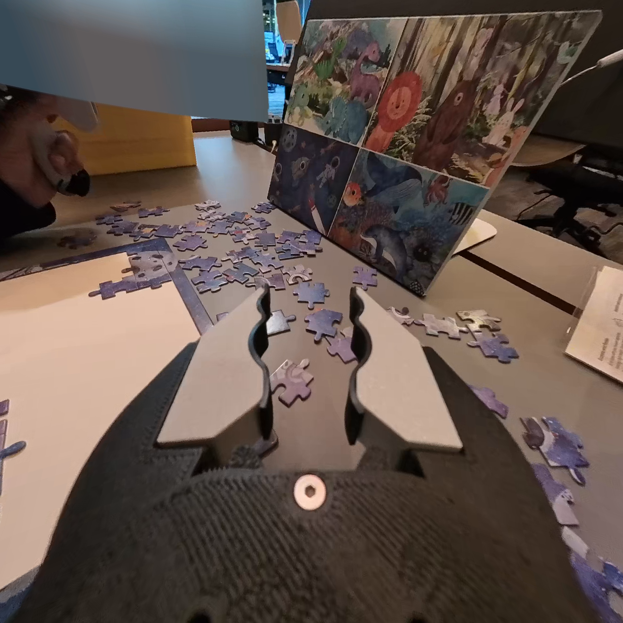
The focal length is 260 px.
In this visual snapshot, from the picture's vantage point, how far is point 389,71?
26.8cm

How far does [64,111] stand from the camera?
26.6cm

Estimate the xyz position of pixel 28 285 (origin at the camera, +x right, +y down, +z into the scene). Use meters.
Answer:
(-0.281, -0.026, 0.259)

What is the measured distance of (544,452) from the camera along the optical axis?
172 mm

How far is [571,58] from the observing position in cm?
17.9

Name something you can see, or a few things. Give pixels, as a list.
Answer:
- clear stand (596, 323)

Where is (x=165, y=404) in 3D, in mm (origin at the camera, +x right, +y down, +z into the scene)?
(-39, 25, 71)

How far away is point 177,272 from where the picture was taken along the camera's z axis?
0.286 metres

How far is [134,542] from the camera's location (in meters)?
0.043

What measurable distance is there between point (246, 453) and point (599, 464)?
0.785ft

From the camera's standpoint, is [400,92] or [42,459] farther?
[400,92]

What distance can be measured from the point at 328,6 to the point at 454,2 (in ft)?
0.625

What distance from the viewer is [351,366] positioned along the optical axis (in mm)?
213

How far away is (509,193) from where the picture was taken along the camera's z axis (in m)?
2.544

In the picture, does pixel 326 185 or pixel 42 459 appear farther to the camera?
pixel 326 185

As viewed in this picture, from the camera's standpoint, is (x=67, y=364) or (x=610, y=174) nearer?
(x=67, y=364)

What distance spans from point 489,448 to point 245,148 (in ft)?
2.521

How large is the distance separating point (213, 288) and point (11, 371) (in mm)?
158
